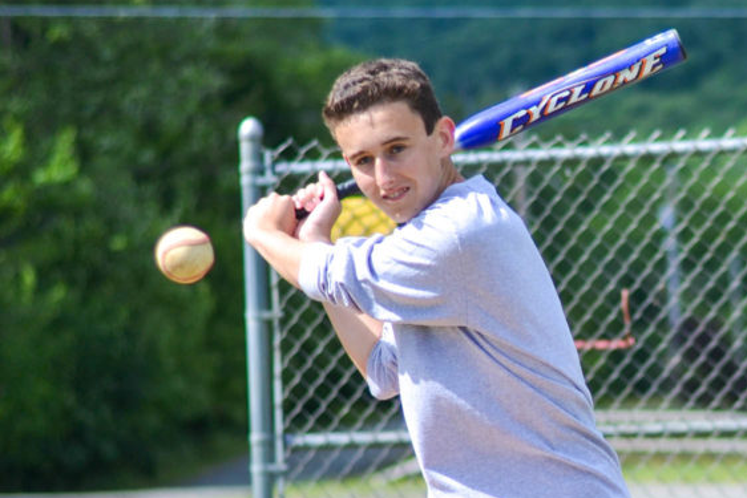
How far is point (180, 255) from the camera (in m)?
7.482
